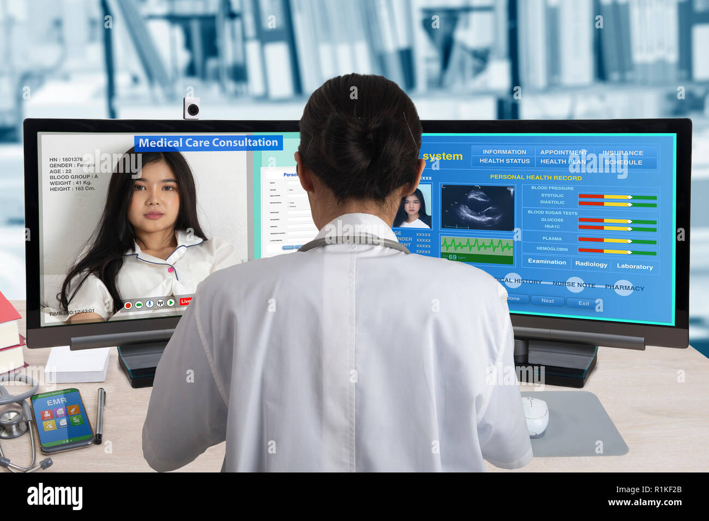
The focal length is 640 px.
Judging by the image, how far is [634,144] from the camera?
47.3 inches

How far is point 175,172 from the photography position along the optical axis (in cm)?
129

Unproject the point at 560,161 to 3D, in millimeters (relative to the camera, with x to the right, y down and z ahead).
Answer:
(401, -194, 1243)

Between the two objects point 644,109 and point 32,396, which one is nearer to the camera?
point 32,396

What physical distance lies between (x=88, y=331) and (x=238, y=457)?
2.14 feet

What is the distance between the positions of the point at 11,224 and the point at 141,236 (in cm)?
156

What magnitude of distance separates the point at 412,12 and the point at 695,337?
1.68m

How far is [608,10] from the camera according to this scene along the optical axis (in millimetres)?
2408

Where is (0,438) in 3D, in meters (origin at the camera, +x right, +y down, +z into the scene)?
(-0.59, 0.30, 1.06)

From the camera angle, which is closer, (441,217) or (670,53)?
(441,217)

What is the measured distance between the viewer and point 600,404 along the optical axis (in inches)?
46.7

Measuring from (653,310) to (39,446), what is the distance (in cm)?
113

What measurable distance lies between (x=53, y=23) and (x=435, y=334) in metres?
2.32

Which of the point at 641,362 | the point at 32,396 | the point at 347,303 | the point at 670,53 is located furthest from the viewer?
the point at 670,53

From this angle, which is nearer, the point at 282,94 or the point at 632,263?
the point at 632,263

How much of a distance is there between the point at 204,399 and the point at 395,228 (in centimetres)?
64

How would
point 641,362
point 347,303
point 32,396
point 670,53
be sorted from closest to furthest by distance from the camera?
1. point 347,303
2. point 32,396
3. point 641,362
4. point 670,53

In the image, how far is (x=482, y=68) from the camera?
2504 millimetres

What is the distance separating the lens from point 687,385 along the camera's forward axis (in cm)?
127

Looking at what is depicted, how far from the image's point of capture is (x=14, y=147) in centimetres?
251

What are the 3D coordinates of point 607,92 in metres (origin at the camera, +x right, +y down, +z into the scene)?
(0.98, -0.65, 2.46)

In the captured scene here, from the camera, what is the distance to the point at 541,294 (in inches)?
51.2

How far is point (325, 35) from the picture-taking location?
2.54m
